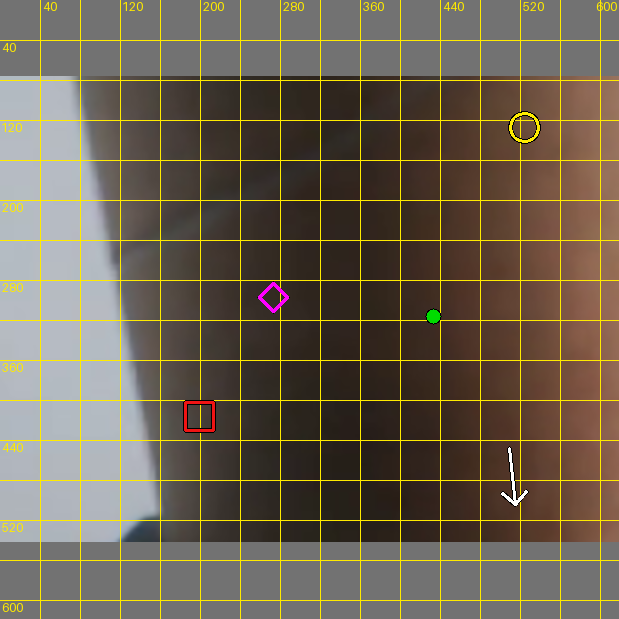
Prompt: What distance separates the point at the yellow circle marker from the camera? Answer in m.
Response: 0.069

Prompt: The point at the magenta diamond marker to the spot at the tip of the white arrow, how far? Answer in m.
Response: 0.023

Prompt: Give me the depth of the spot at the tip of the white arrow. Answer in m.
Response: 0.082

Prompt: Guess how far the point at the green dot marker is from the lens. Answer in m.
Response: 0.074

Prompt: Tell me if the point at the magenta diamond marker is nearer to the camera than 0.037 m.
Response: No

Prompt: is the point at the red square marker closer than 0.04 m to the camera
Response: No

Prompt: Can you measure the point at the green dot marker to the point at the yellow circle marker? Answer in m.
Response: 0.013

